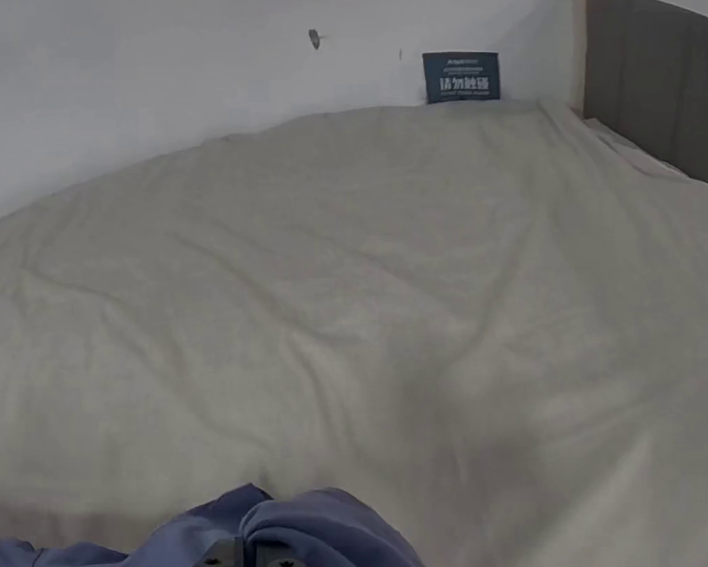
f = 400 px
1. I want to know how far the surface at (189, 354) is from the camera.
0.34 meters.
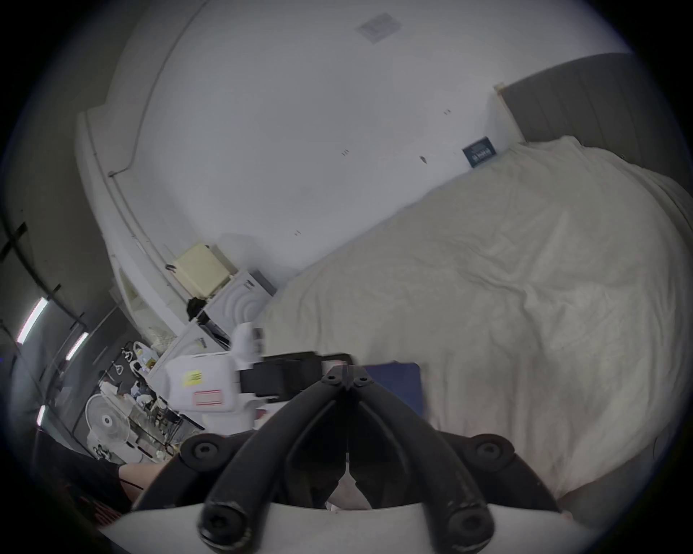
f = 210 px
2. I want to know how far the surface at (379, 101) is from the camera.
0.81 meters.
